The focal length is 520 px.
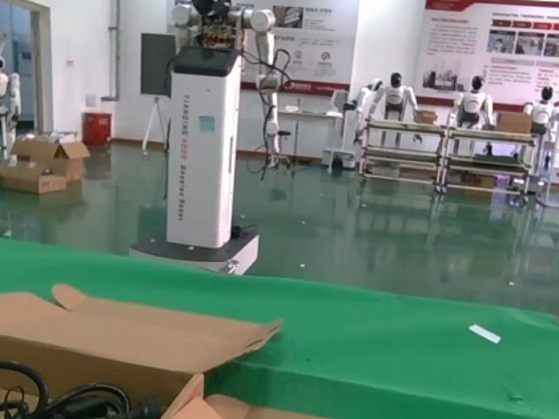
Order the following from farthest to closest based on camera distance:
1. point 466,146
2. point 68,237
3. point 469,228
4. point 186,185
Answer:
point 466,146 > point 469,228 > point 68,237 > point 186,185

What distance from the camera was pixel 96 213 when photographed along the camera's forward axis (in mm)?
4248

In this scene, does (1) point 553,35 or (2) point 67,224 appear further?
(1) point 553,35

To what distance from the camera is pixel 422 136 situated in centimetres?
604.7

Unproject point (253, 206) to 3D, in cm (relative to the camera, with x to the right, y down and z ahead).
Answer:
(-22.9, -1.8, 469.1)

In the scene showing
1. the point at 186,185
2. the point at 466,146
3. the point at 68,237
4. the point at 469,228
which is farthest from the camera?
the point at 466,146

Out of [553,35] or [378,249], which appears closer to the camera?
[378,249]

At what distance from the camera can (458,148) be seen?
5.89 metres

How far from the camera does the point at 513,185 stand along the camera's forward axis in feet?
19.07

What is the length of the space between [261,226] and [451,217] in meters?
1.85

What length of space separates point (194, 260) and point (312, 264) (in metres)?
1.04

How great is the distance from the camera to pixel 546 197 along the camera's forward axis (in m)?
5.65

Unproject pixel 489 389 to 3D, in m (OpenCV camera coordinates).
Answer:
(0.215, 0.184, 0.514)

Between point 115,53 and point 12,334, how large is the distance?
737.9cm

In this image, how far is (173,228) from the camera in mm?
2681

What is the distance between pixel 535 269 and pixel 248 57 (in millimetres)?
2387

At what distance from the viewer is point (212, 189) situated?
102.80 inches

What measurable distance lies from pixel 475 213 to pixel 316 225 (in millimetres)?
1792

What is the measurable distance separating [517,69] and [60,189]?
5236mm

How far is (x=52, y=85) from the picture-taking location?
21.279ft

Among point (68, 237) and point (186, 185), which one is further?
point (68, 237)

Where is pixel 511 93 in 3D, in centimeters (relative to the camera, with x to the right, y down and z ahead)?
(277.5, -137.9, 625.5)

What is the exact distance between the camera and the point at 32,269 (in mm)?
783
